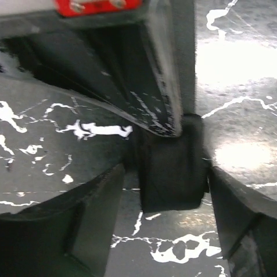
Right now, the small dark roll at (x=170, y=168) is 1.0 centimetres from the gripper tips.
